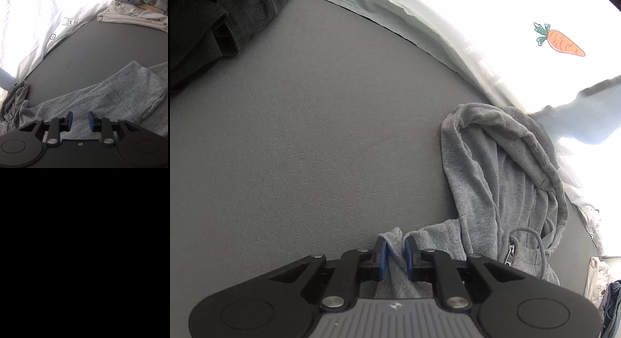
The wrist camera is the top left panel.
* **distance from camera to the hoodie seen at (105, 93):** 17.3 centimetres
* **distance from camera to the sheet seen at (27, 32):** 31.6 centimetres
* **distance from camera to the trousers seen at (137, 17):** 21.6 centimetres
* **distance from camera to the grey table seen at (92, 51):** 25.7 centimetres
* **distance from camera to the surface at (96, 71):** 21.5 centimetres
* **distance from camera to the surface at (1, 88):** 35.7 centimetres
